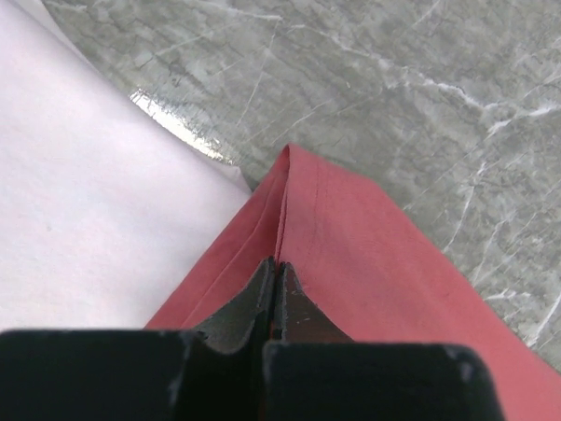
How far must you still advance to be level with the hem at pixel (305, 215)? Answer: approx. 5.7 centimetres
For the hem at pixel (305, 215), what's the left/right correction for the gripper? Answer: right 1.2 centimetres
